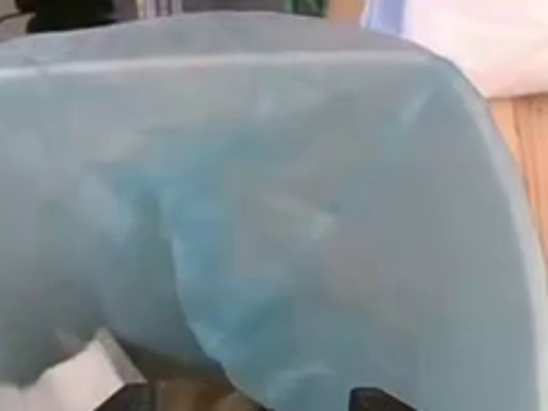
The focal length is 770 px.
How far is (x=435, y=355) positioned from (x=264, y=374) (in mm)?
84

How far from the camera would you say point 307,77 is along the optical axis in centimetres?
25.7

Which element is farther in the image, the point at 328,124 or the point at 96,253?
the point at 96,253

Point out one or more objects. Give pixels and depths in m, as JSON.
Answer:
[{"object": "bag", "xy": [138, 167], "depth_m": 0.278}]

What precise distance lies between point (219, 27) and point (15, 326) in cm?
15.9

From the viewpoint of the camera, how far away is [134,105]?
0.873ft

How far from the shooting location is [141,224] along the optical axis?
0.293 metres

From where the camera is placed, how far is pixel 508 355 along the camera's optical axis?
210 millimetres

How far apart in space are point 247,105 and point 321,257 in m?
0.064

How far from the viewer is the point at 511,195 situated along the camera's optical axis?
0.224 metres

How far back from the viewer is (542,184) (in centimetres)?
59.5

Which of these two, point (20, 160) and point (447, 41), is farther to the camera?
point (447, 41)

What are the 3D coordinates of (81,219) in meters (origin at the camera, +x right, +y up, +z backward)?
(-0.075, -0.005, -0.294)

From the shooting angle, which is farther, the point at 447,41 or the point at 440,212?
the point at 447,41

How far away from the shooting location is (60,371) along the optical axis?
32.3 cm

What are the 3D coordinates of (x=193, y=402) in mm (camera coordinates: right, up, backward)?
(-36, -87, -331)

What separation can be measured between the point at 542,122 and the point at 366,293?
407 millimetres

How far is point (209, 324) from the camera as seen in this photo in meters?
0.316
